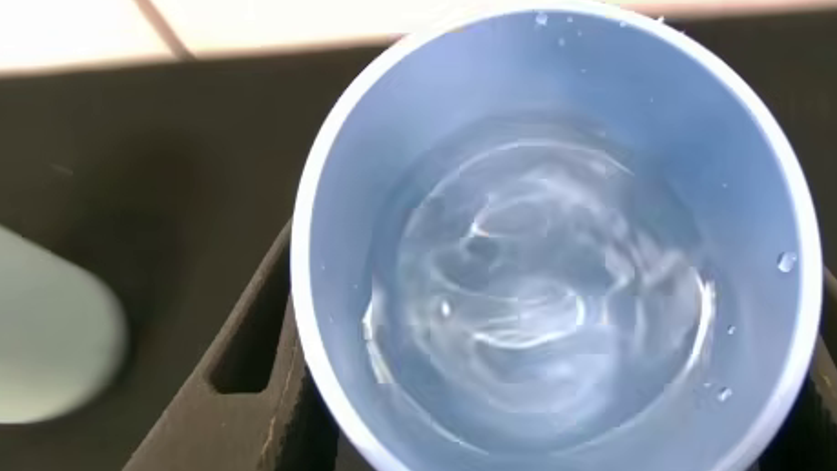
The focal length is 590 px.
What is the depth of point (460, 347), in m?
0.11
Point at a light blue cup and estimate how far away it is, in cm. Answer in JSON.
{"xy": [575, 59], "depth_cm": 9.3}
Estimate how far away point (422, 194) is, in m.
0.11
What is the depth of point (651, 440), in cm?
8.9
